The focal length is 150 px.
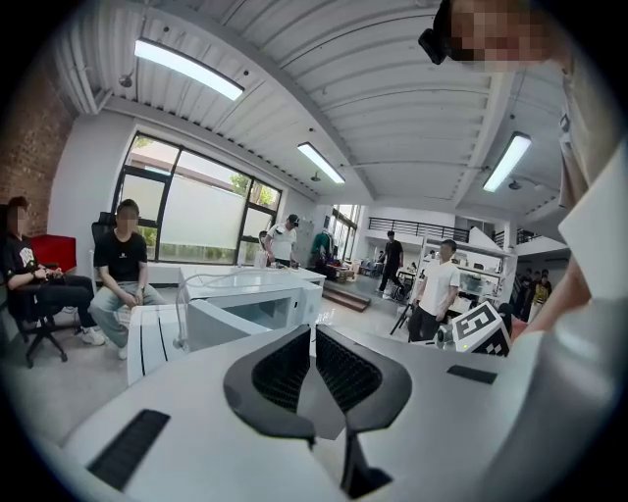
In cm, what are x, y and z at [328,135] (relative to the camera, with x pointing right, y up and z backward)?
(18.8, 157.7, -168.5)

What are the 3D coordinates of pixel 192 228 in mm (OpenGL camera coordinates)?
(-2448, 484, -2486)

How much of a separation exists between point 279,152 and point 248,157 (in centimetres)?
70.5

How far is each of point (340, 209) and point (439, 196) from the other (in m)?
3.014

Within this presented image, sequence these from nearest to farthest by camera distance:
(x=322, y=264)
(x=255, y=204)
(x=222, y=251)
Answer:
(x=222, y=251)
(x=255, y=204)
(x=322, y=264)

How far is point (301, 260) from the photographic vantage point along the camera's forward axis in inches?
169.44

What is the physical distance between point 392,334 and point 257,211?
4.078 meters

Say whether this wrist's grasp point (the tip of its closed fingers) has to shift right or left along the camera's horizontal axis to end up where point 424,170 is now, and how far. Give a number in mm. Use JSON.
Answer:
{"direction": "right", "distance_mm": 1952}

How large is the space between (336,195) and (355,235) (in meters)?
1.749

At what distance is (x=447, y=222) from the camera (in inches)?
196.31

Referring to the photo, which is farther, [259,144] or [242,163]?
[242,163]

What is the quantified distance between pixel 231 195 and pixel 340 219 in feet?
11.597

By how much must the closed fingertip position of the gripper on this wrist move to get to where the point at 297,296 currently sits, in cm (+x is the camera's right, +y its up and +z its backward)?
(-6.7, -10.5, -40.9)

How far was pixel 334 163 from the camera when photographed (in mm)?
2682

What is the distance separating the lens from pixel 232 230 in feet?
10.481

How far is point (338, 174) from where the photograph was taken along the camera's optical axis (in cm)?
243.8

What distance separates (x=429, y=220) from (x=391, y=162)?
195.58 inches

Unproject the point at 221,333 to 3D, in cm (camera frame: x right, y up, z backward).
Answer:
(-17.2, -15.1, -22.9)

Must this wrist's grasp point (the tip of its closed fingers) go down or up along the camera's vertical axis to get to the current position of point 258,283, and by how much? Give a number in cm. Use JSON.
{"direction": "down", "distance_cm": 5.2}

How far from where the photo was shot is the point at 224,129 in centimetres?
193.1

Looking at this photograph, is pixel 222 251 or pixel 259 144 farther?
pixel 222 251

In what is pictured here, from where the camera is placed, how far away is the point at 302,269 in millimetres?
2697

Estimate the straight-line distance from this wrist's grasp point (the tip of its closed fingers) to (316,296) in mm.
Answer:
460

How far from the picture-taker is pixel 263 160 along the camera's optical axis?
2.990 m

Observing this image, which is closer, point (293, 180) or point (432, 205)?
point (432, 205)

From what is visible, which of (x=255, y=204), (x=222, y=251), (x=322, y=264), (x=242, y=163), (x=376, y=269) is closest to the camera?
(x=242, y=163)

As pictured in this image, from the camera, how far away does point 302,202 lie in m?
4.409
